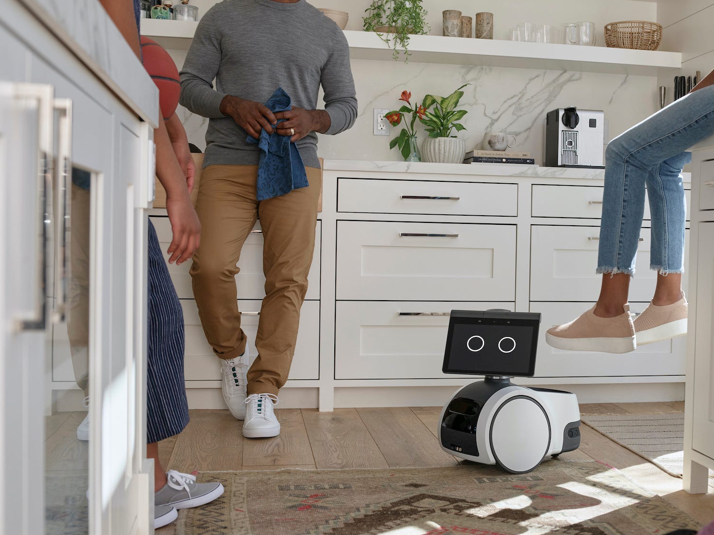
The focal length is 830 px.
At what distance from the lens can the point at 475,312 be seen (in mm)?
2294

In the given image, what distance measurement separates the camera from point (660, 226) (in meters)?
2.22

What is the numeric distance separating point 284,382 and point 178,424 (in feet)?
3.90

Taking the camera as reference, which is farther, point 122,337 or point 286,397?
point 286,397

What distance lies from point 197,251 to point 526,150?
1725 millimetres

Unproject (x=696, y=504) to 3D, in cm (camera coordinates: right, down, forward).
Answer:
(80, 56, 191)

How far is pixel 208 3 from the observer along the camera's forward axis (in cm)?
360

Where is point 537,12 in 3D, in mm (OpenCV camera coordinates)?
(849, -1203, 3833)

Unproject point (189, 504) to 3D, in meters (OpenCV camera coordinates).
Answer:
(-0.37, 0.52, 1.86)

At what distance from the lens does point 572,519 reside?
5.83ft

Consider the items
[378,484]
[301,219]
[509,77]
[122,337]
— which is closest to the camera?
[122,337]

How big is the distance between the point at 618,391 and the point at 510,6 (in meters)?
1.83

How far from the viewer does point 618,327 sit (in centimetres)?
215

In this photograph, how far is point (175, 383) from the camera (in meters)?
1.65

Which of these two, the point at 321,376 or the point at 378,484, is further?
the point at 321,376

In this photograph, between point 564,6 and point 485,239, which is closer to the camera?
point 485,239

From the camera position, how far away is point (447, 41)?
3.52m

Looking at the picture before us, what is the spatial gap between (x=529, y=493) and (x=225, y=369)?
51.3 inches

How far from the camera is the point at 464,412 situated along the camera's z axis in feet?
7.20

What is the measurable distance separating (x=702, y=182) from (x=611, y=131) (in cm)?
192

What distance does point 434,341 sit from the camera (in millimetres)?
3095

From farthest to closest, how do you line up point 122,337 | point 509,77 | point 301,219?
point 509,77
point 301,219
point 122,337

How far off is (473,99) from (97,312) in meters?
3.00
